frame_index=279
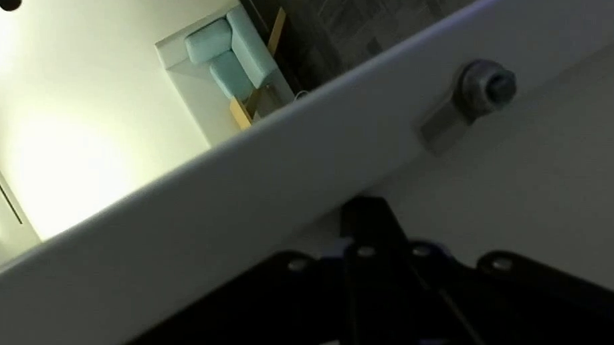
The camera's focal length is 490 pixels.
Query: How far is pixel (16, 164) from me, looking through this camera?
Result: 3.44 m
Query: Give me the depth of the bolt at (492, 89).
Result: 0.15 m
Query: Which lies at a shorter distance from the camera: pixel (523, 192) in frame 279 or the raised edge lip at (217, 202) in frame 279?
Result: the raised edge lip at (217, 202) in frame 279
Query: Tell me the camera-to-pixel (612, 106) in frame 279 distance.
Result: 0.18 m
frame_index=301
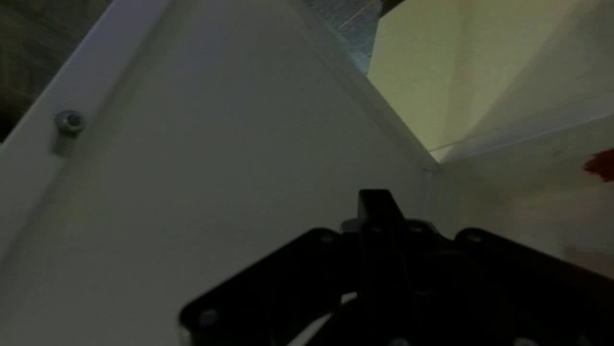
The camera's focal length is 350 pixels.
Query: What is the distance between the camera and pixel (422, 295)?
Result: 0.10 m
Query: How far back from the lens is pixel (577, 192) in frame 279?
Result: 0.19 m
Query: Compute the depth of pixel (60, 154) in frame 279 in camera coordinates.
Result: 3.47 m
